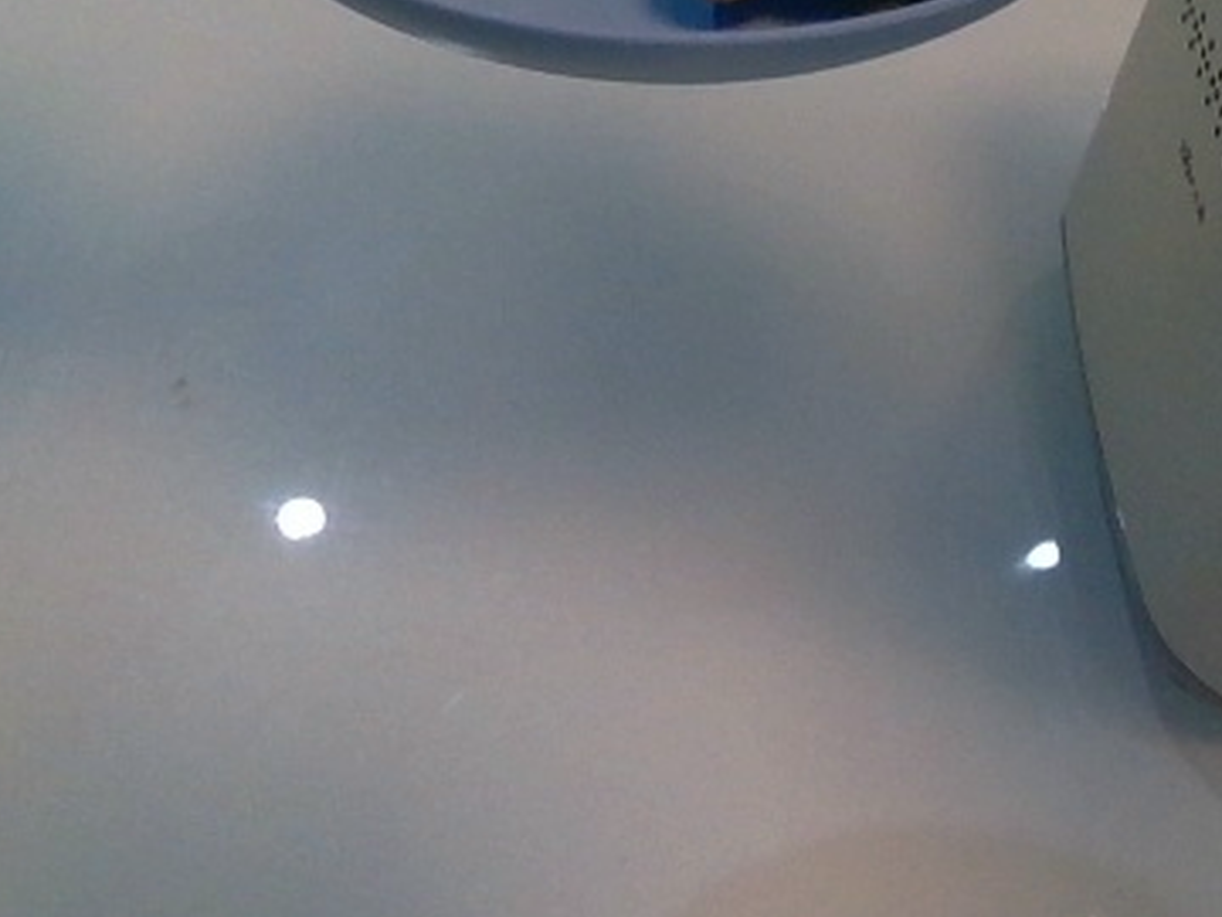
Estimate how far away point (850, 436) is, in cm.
54.9
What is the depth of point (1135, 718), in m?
0.431
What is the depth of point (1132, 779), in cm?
43.6
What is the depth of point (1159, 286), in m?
0.507
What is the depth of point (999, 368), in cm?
52.8
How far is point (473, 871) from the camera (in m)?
0.410
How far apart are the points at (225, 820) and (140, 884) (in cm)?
4.3
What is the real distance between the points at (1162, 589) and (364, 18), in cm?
33.6
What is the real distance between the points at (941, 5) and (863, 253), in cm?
37.1
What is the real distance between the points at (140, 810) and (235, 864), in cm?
4.8
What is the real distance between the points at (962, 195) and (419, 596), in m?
0.317
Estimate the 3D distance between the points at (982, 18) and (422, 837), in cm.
31.6
